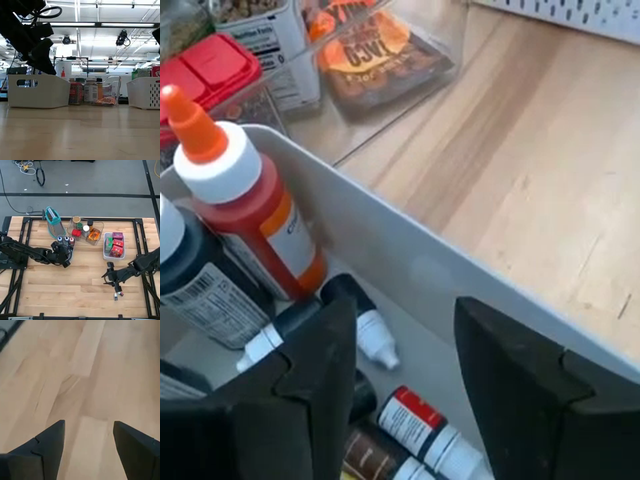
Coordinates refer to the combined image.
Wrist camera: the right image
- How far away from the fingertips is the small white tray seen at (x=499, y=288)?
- Approximately 33 mm.
